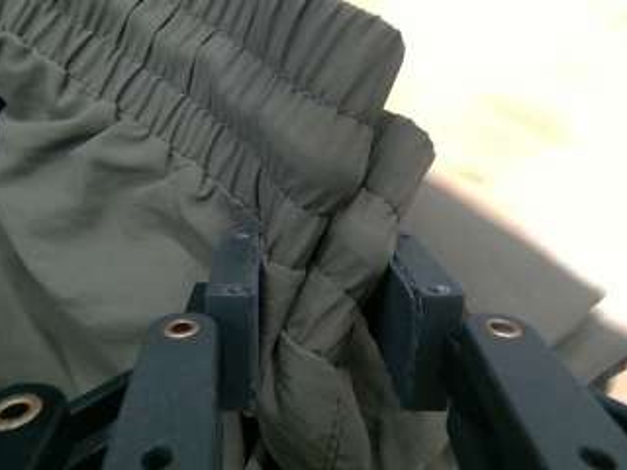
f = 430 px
> between pixel (473, 190) and the waistband at (202, 124) which is further from camera
Format: JSON
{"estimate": "pixel (473, 190)"}
> closer to camera: pixel (294, 384) or pixel (96, 418)? Format: JSON
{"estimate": "pixel (96, 418)"}
> Pixel (408, 67) closer than 480 mm to the lens? Format: JSON
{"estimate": true}
